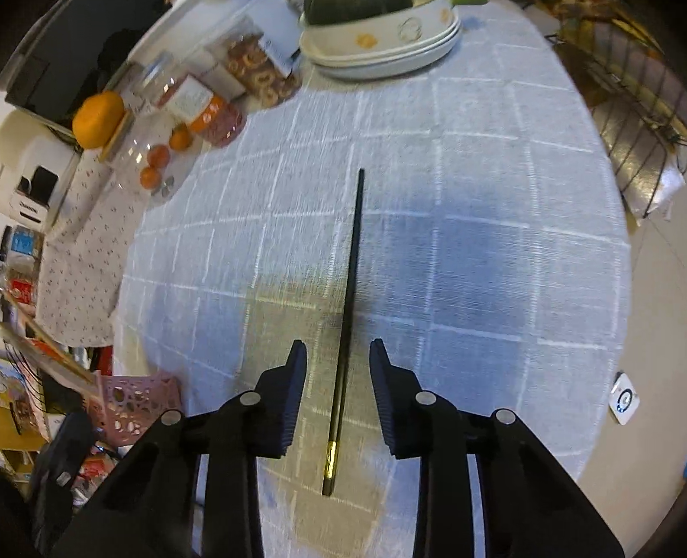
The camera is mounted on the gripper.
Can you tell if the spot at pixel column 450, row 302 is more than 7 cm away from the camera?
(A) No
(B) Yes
(B) Yes
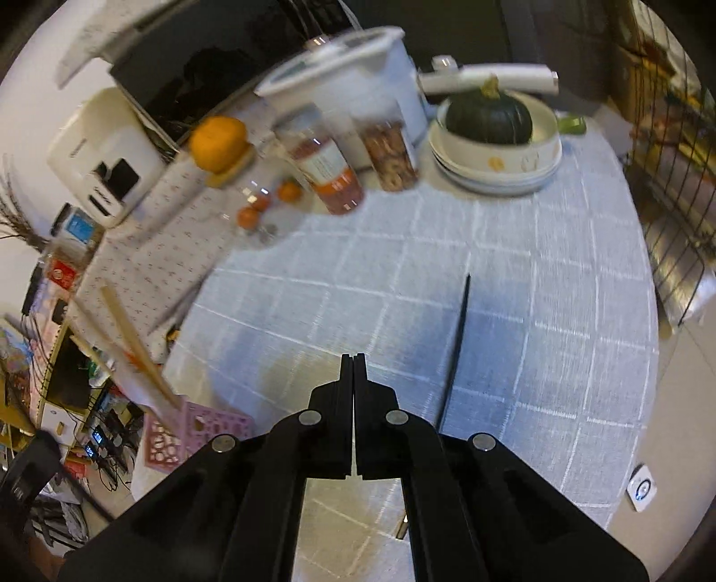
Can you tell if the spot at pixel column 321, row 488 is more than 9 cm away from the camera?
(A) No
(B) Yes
(B) Yes
